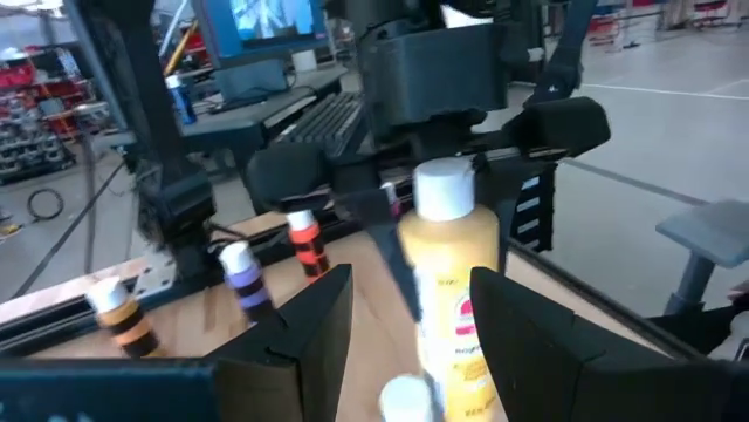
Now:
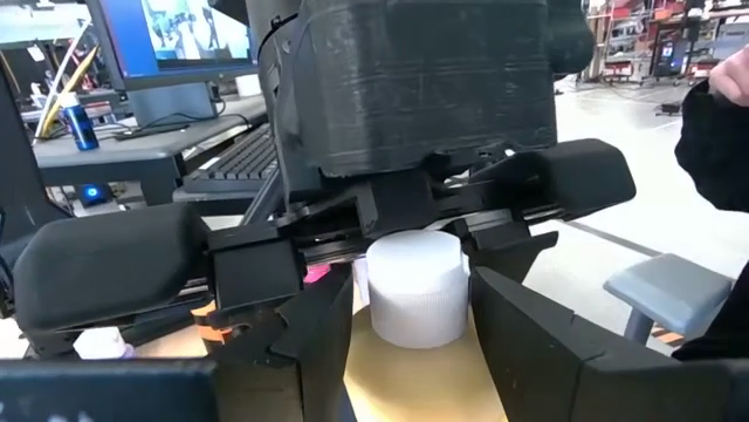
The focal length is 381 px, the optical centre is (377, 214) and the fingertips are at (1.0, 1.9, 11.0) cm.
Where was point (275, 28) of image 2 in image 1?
[369, 30]
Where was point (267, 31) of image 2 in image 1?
[363, 31]
